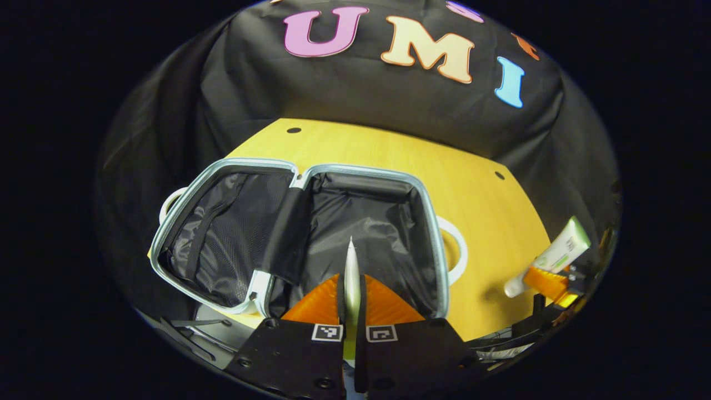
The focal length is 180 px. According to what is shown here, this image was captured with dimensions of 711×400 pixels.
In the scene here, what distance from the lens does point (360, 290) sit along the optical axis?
11.3 centimetres

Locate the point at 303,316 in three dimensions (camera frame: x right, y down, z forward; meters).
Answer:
(-0.028, 0.070, 0.077)

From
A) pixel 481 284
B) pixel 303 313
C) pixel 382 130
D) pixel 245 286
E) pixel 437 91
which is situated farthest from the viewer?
pixel 382 130

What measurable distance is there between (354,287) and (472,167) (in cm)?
67.1

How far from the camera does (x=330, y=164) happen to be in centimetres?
32.5

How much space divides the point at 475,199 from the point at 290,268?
1.600 ft

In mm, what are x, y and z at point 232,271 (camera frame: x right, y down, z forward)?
(-177, 111, 196)

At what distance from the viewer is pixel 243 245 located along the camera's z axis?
229 millimetres

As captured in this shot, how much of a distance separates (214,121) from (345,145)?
0.712 m

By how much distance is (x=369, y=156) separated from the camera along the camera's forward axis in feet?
1.654

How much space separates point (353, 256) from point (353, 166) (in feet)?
0.736

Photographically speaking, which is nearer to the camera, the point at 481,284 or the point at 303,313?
the point at 303,313

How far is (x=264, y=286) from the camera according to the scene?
6.47 inches

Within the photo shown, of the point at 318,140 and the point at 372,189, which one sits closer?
the point at 372,189

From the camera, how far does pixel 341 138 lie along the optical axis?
57.4 cm

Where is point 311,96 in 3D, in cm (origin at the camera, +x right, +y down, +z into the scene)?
(-16.7, -48.0, 56.4)

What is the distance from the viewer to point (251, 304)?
15.2 cm

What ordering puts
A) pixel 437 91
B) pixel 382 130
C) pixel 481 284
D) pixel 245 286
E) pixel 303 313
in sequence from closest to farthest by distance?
1. pixel 303 313
2. pixel 245 286
3. pixel 481 284
4. pixel 437 91
5. pixel 382 130

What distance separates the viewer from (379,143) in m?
0.574

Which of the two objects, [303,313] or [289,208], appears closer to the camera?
[303,313]

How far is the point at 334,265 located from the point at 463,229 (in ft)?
0.955

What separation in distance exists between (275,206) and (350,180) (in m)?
0.148

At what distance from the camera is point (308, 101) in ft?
1.929
